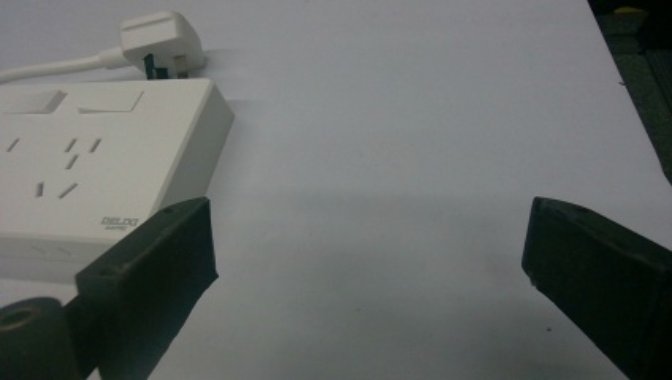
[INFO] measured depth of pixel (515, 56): 0.178 metres.
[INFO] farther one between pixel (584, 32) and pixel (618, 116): Pixel (584, 32).
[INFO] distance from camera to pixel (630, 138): 0.142 metres.
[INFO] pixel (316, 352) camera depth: 0.114 metres.
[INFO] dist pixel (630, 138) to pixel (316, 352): 0.152 metres.
